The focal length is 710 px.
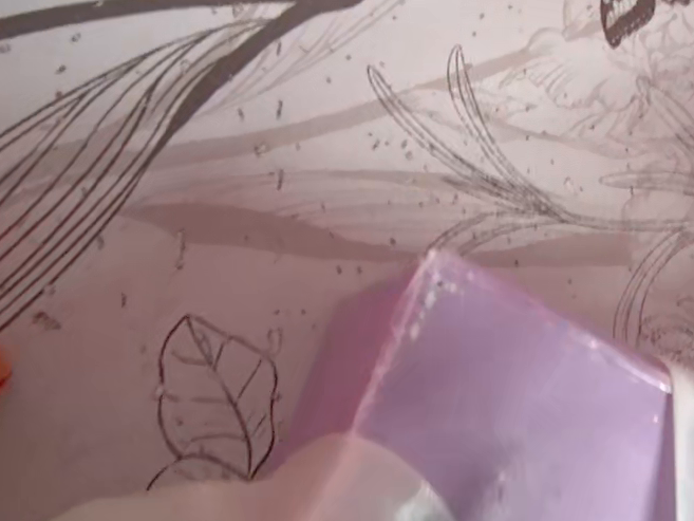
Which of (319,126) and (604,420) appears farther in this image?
(319,126)

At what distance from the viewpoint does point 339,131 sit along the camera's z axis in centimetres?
22.1

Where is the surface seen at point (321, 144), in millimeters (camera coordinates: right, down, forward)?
(-6, -32, 219)

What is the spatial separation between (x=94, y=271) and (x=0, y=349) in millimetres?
25

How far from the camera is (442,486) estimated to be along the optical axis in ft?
0.428

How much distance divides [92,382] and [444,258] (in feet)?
0.337

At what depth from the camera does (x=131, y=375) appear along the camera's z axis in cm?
20.2

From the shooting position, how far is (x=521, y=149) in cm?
22.9

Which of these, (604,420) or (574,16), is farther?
(574,16)

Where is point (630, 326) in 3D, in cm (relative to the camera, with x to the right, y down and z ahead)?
(9.3, 2.1, 22.4)

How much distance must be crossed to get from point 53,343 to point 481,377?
0.114 m

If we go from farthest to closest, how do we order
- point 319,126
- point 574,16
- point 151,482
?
point 574,16 > point 319,126 > point 151,482

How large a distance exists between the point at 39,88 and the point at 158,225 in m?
0.044

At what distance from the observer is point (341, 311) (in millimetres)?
211

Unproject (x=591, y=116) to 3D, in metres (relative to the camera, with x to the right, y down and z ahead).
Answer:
(0.084, -0.047, 0.236)

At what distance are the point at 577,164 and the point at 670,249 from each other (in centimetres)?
4.4

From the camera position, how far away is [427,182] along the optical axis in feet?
0.730

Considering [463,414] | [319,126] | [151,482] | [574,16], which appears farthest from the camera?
[574,16]

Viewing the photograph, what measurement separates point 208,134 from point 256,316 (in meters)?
0.049

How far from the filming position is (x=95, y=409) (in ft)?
0.656

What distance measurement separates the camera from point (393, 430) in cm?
13.1

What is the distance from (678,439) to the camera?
0.444ft
